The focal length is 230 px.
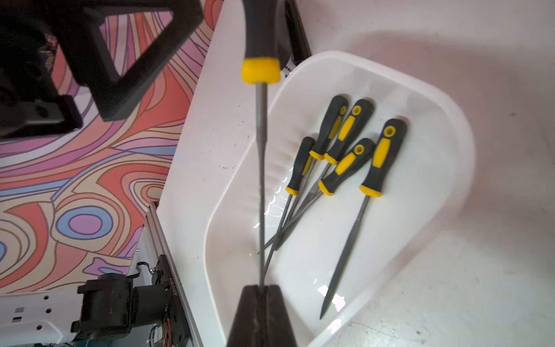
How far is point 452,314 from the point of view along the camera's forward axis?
0.503 feet

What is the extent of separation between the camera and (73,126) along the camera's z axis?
0.131 metres

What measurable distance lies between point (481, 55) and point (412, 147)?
0.074m

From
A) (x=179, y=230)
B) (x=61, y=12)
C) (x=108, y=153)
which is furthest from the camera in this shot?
(x=108, y=153)

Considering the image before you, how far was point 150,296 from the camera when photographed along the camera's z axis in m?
0.412

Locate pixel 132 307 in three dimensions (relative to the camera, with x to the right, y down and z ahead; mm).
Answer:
(-255, 219, 386)

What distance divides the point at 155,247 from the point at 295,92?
0.515 m

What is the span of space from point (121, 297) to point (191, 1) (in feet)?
1.430

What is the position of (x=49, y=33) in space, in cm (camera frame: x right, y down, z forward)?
(-12.7, -7.2, 11.8)

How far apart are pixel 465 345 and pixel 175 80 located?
649 mm

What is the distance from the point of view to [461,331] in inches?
5.87

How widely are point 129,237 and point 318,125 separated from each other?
0.658 meters

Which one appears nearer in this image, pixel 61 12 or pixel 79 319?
pixel 61 12

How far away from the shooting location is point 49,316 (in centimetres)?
30.1

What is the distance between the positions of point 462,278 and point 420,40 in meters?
0.178

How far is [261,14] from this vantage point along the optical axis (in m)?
0.077

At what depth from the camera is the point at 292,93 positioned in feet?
0.791

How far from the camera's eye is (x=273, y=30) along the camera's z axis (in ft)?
0.259

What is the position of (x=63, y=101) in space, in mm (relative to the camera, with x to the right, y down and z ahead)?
(-125, -39, 125)

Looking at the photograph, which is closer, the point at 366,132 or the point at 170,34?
the point at 170,34

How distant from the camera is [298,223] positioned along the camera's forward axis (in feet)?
0.835

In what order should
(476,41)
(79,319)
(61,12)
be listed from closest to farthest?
(61,12) < (476,41) < (79,319)

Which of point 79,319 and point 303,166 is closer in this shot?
point 303,166
